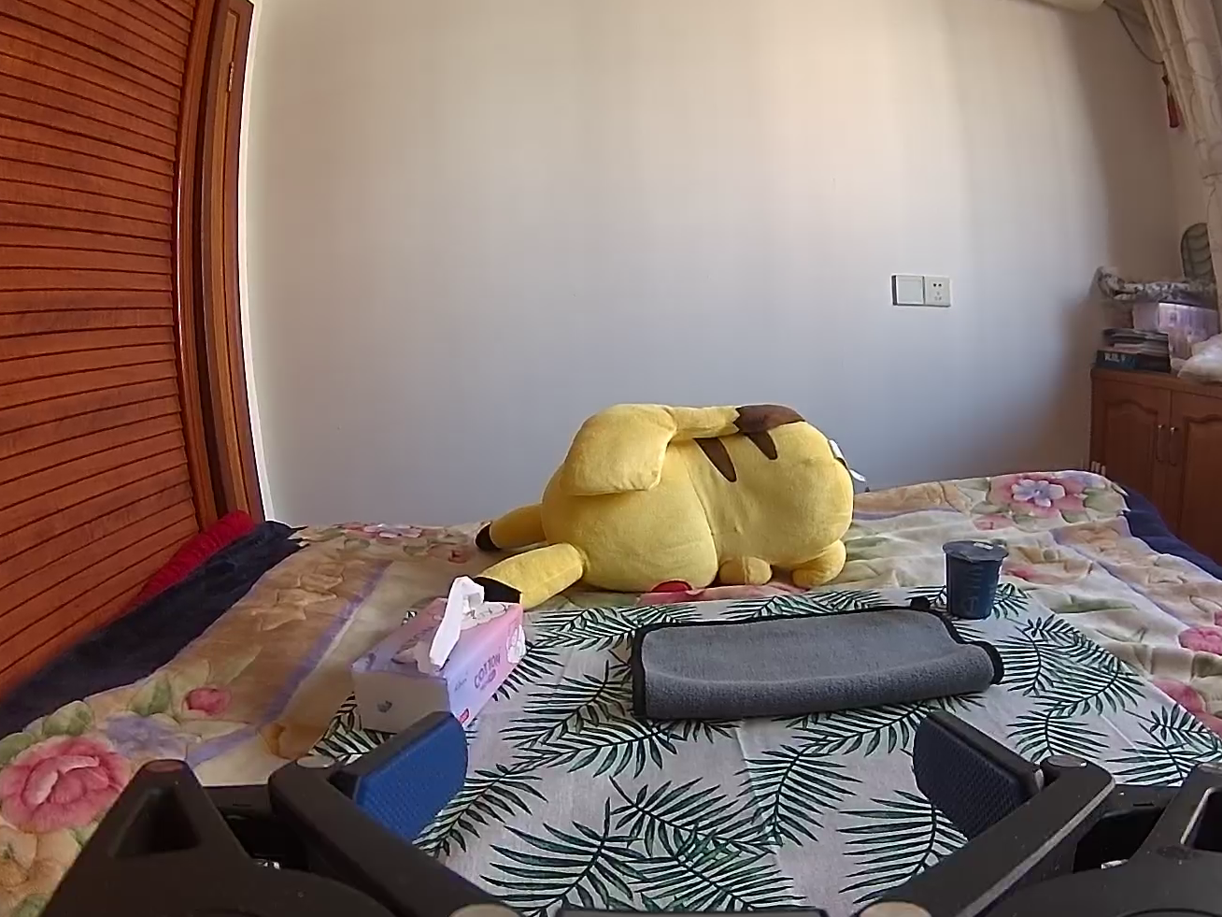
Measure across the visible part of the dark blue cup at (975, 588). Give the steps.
Actual size ≈ 8.0 cm
Edges: (975, 540), (975, 620)
Size in the image = 620 − 540 = 80 px
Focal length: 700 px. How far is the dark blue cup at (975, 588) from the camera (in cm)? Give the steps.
Depth = focal length × actual size / size in the image = 700 × 8.0 / 80 = 70.0 cm
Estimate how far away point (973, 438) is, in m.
1.858
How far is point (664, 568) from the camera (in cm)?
79.8
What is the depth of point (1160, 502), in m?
1.548
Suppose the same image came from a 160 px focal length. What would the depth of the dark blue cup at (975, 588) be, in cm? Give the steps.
Depth = focal length × actual size / size in the image = 160 × 8.0 / 80 = 16.0 cm
